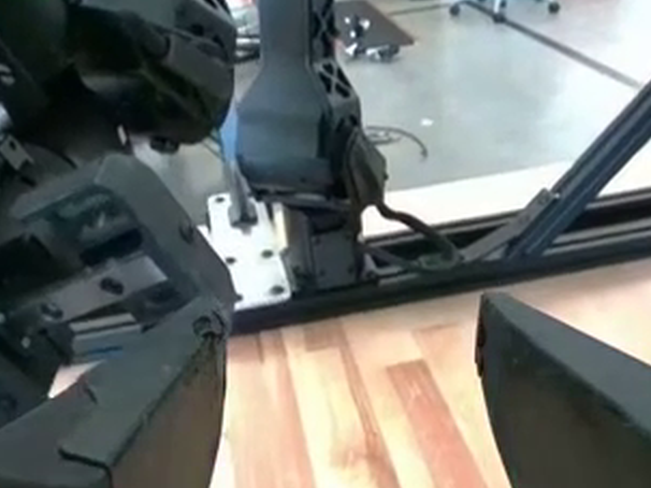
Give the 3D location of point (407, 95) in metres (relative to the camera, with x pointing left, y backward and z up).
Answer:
(-0.381, -3.270, 0.702)

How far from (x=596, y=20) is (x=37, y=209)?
4225 millimetres

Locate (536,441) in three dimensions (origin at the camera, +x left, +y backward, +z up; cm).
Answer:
(-2.6, -8.8, -2.4)

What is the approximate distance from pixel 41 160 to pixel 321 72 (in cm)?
24.0

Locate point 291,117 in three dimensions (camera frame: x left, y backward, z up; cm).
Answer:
(2.2, -43.8, 8.1)

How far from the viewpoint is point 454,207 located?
624 mm

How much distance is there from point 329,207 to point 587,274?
0.206m

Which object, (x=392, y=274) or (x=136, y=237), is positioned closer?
(x=136, y=237)

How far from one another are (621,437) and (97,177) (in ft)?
0.398

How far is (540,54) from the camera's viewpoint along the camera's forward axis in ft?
11.754

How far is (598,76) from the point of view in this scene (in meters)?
3.235

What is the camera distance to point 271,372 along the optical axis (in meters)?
0.468

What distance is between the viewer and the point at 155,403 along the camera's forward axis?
69 millimetres

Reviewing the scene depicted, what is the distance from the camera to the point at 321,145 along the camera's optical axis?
440 millimetres

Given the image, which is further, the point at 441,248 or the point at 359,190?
the point at 441,248

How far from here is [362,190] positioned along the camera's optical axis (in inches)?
18.61

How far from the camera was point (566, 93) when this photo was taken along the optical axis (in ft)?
10.114

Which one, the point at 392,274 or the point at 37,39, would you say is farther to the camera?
the point at 392,274

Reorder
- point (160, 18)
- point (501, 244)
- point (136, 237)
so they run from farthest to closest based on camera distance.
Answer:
point (501, 244) > point (160, 18) > point (136, 237)

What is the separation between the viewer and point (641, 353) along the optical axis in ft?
1.472

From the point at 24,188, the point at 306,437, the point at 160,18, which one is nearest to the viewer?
the point at 24,188

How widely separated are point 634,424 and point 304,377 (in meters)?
0.401

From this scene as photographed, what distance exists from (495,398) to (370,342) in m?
0.388
